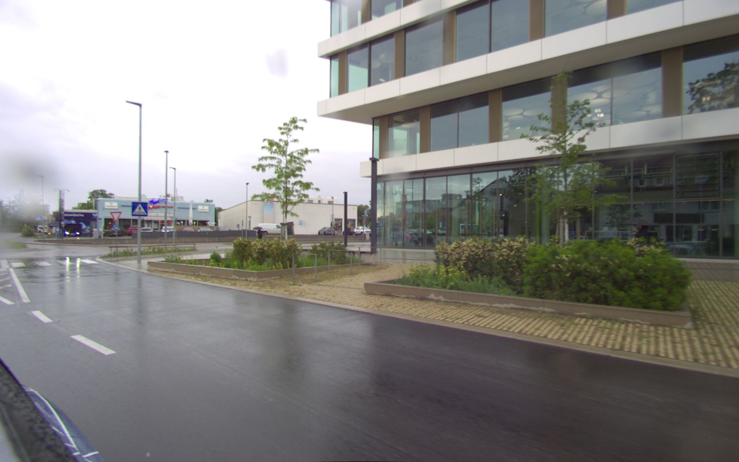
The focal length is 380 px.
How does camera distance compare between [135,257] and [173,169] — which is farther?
[173,169]

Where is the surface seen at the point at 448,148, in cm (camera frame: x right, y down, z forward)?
(530, -488, 2385)

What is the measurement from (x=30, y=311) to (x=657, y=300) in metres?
11.4

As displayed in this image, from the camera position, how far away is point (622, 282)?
661 centimetres

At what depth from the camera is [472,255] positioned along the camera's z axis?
1076cm

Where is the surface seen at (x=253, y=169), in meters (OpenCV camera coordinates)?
(-5.02, -2.66, 17.55)

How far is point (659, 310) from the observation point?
5756 millimetres

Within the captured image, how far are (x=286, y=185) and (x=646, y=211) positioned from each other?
16.9 metres

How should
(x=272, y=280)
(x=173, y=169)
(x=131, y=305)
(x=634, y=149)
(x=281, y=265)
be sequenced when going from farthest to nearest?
(x=173, y=169) → (x=131, y=305) → (x=634, y=149) → (x=281, y=265) → (x=272, y=280)

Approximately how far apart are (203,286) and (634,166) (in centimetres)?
1957

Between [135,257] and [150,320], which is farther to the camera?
[135,257]

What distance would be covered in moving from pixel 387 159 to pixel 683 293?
21.5 m

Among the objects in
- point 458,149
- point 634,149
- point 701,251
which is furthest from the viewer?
point 458,149

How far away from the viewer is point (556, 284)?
24.0 feet

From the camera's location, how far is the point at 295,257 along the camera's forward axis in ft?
44.6

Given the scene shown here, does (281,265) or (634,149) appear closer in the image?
(281,265)

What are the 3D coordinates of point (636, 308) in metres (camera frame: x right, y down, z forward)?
(4.36, 1.22, 6.14)

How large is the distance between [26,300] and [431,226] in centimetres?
5171

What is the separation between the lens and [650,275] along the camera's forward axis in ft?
20.5

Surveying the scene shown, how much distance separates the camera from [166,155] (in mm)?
31755

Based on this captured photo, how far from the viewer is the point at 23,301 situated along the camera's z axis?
8873 mm

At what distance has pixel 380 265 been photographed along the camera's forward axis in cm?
1545

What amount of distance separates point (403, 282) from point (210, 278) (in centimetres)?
679
